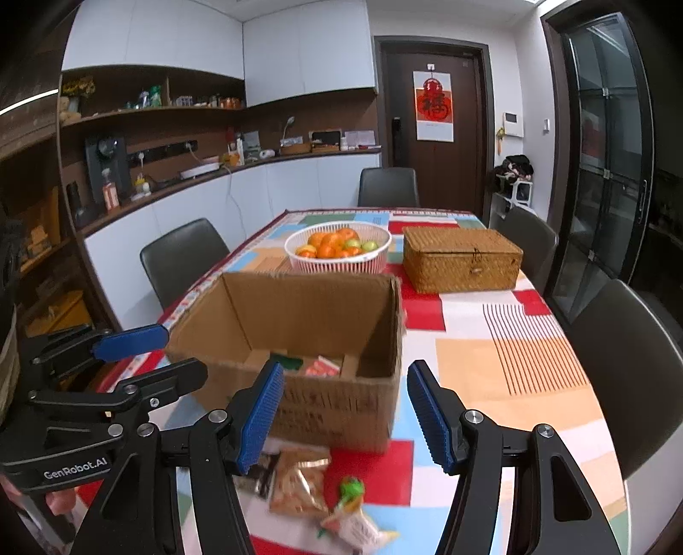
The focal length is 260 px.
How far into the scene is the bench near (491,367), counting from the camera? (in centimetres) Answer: 33.9
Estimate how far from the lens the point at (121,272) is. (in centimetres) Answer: 75.7
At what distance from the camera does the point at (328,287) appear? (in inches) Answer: 12.0
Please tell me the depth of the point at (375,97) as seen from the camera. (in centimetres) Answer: 164.4
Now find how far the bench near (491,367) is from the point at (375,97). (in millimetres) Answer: 2112
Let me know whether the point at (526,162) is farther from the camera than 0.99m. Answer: Yes
